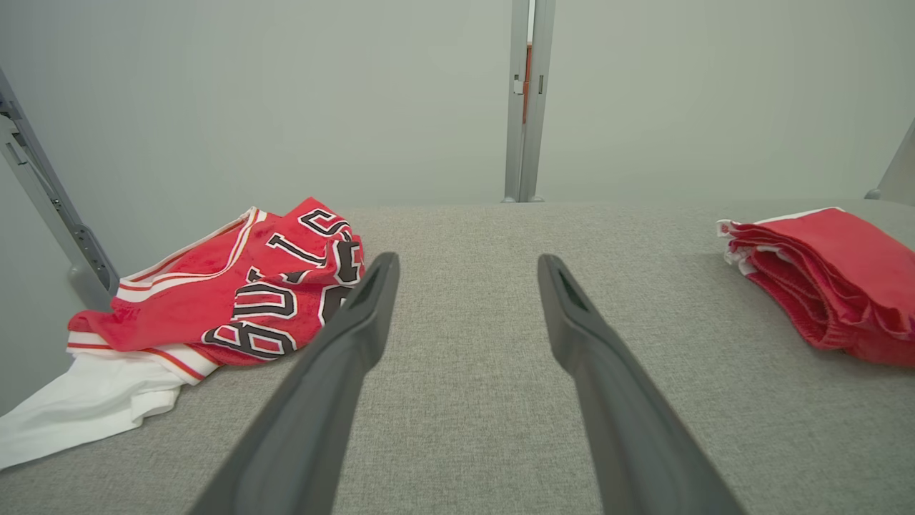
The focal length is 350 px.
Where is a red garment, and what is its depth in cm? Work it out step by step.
Position in the image: (236, 299)
Edges: (134, 355), (354, 234)
Size in pixels = √((354 - 134)² + (355 - 234)²) = 251 px
Real size ≈ 18.0 cm
Depth = focal length × real size / size in pixels = 350 × 18.0 / 251 = 25.1 cm
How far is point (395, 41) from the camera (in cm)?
63.9
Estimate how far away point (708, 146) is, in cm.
77.8
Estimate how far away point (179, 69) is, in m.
0.628
